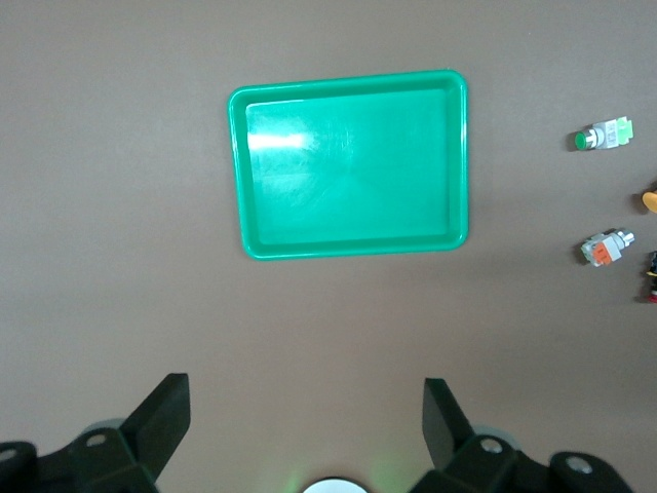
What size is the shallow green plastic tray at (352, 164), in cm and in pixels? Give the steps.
Real span ≈ 33.7 cm
Edge pixels: (235, 177), (466, 158)
Span in the image = √((466 - 235)² + (177 - 158)²) = 232 px
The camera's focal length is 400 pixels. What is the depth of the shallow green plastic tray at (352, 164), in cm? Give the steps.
Depth = focal length · real span / span in the image = 400 · 33.7 / 232 = 58.1 cm
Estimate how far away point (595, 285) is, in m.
0.620
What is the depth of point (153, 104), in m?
0.588
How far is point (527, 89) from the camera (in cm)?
56.3
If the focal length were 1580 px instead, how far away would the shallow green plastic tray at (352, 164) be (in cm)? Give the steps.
Depth = focal length · real span / span in the image = 1580 · 33.7 / 232 = 229.5 cm
